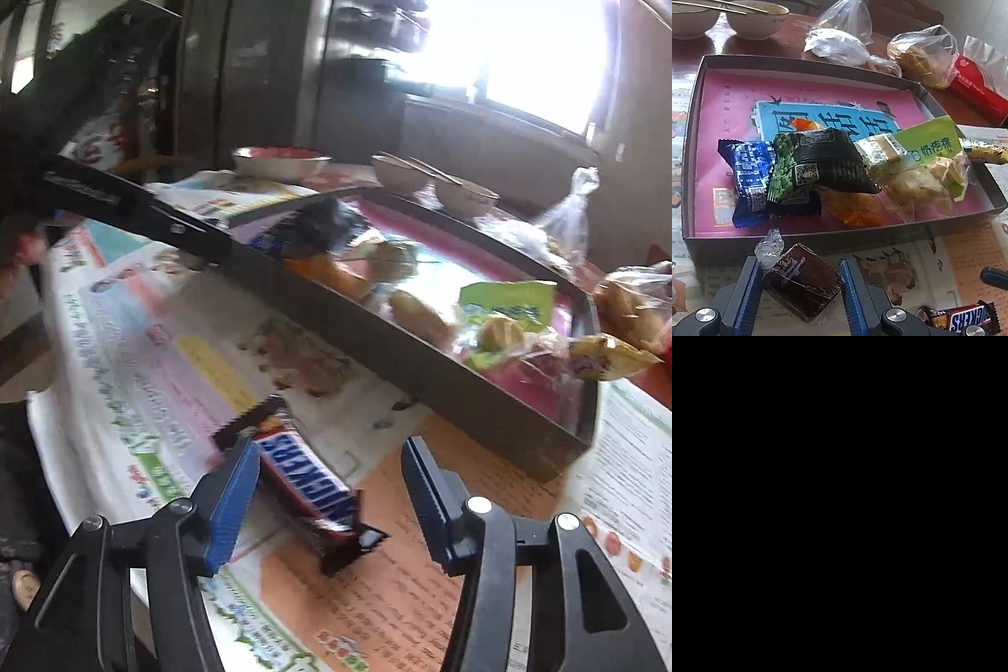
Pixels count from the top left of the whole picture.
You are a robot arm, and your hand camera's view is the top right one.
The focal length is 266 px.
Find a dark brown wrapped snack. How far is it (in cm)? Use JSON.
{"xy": [803, 281], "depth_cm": 10.8}
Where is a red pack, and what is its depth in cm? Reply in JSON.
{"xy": [981, 95], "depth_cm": 45.4}
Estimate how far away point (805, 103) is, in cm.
28.5
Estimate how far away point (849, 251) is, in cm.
19.0
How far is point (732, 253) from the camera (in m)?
0.151
